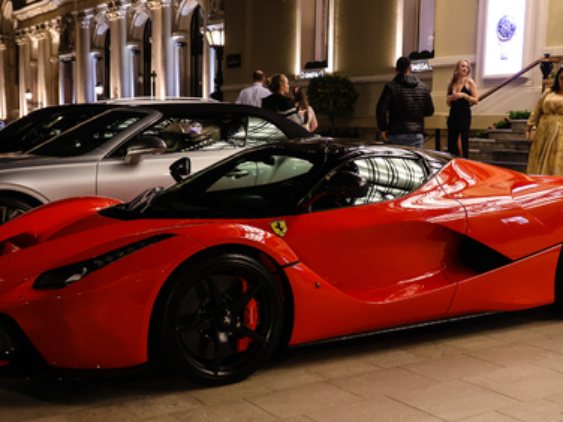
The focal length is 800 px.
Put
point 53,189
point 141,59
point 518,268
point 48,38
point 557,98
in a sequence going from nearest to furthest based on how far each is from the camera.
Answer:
point 518,268
point 53,189
point 557,98
point 141,59
point 48,38

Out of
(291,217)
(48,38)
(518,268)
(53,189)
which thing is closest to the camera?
(291,217)

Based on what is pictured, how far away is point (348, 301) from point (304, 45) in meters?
19.4

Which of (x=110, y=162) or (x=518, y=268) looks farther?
(x=110, y=162)

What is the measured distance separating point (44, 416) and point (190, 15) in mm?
31830

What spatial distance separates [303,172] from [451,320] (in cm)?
147

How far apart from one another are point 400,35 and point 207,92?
1412 cm

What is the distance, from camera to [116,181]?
6.52 meters

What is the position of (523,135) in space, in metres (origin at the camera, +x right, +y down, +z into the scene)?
(4.11, -1.29, 13.41)

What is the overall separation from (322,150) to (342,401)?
1.56m

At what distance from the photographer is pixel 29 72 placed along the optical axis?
53810 millimetres

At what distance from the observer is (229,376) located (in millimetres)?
4037

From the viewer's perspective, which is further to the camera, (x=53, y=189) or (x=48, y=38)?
(x=48, y=38)

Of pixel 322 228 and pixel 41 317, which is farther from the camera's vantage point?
pixel 322 228

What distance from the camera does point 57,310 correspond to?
3.58 meters

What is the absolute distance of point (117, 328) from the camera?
12.0 ft

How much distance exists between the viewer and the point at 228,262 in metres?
3.90

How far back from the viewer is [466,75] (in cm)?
1048

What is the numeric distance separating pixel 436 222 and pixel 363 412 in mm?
1371

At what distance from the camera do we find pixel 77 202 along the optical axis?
198 inches

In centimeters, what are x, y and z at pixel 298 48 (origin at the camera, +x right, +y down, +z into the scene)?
(50, -468, 2293)

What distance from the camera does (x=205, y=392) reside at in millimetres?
3978

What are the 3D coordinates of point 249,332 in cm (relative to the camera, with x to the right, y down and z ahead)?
(-16, 61, 401)
